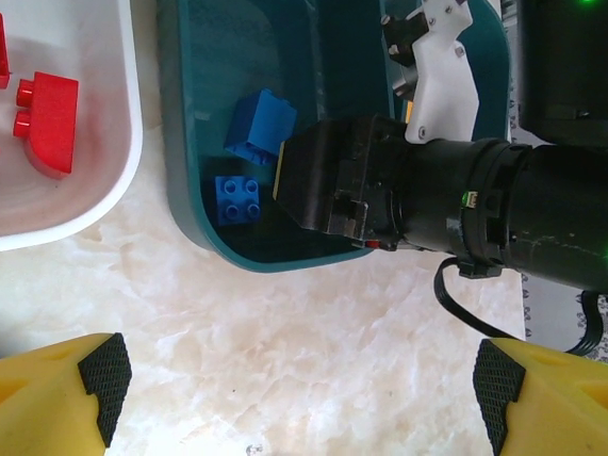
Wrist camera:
> Once the photo is flipped top to bottom, which side of the frame holds the teal tub located at column 183, row 175, left or right?
left
> Pulling the white container located at column 125, row 157 toward the side edge of the photo it's closest to: right or left?
left
